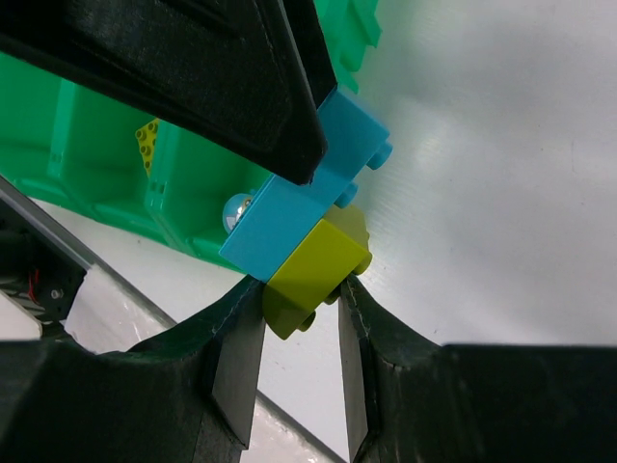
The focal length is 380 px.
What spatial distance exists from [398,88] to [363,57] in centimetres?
3.9

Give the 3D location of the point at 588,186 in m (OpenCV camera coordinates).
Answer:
(0.179, -0.028, 0.245)

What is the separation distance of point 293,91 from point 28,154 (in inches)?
17.67

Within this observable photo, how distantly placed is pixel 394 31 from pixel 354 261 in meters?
0.24

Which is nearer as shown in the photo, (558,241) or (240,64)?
(240,64)

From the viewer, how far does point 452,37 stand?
276 mm

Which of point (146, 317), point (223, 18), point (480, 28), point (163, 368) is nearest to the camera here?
point (163, 368)

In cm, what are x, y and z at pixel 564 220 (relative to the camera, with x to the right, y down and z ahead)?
(16.6, -0.6, 25.0)

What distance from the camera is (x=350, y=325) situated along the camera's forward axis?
0.295 ft

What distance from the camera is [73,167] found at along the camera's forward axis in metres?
0.34

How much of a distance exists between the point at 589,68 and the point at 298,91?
253 millimetres

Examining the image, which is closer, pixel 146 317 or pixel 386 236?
pixel 386 236

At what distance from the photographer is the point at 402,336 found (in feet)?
0.26

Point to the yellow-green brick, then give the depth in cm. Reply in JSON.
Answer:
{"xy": [313, 270], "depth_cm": 12.4}

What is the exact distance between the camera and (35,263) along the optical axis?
1.461 ft

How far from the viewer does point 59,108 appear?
0.33 metres

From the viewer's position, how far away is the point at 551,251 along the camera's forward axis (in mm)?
254

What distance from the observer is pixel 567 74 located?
248 mm
